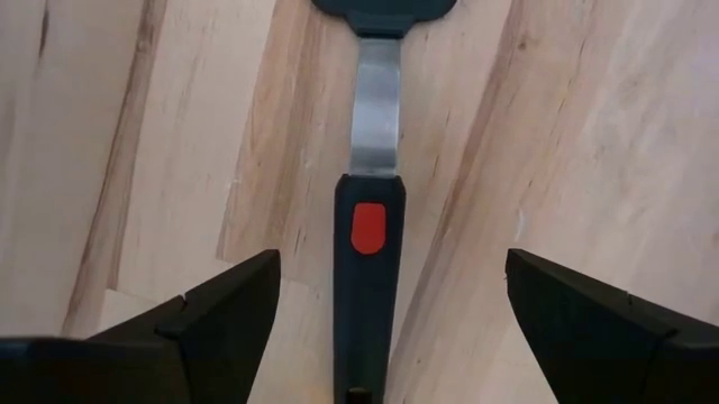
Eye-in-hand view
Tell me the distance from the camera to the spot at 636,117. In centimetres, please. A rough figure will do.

15 centimeters.

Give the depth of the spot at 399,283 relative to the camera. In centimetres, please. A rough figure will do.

16 centimeters.

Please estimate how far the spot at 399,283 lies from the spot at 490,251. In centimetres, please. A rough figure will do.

4 centimeters.

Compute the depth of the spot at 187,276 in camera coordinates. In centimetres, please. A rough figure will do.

16 centimeters.

